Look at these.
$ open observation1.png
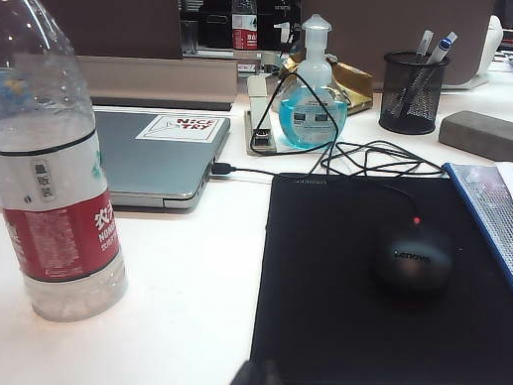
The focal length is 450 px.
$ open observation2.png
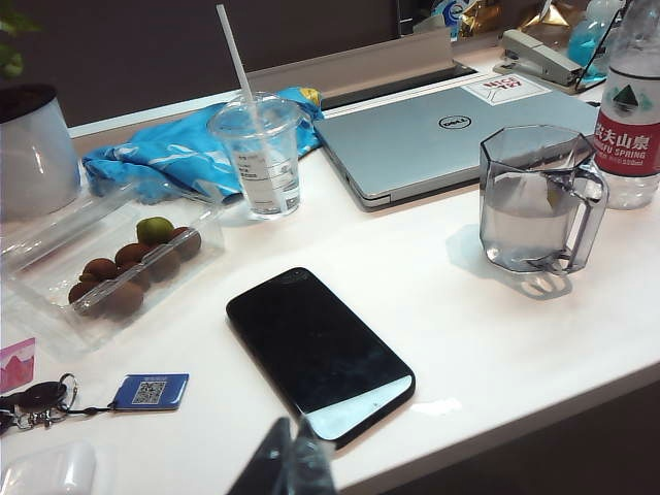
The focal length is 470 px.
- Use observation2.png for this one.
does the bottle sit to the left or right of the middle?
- Right.
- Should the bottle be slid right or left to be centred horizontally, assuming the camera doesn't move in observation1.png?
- Right.
